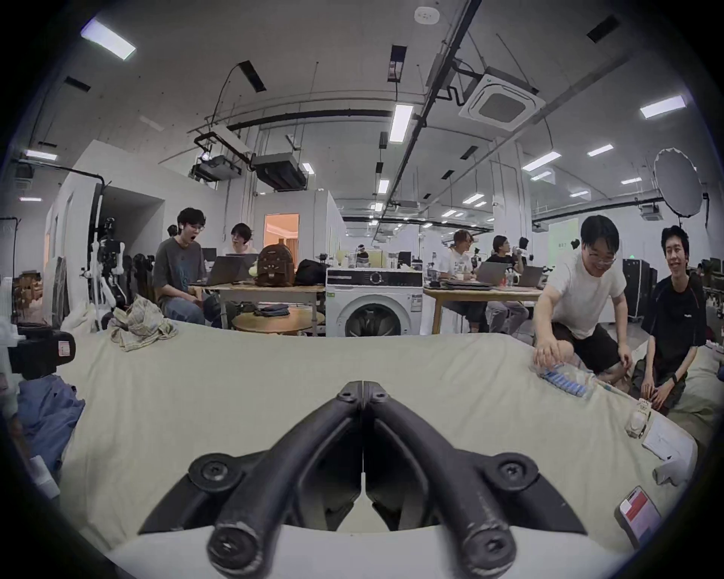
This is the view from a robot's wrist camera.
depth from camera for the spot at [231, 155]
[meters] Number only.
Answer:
4.41
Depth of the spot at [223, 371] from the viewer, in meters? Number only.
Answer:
0.50
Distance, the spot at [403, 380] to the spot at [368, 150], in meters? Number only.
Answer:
7.54
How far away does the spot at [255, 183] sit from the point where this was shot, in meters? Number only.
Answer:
5.52
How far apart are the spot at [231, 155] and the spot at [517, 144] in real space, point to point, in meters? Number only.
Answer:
8.61
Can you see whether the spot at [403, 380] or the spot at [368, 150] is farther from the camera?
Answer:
spot at [368, 150]
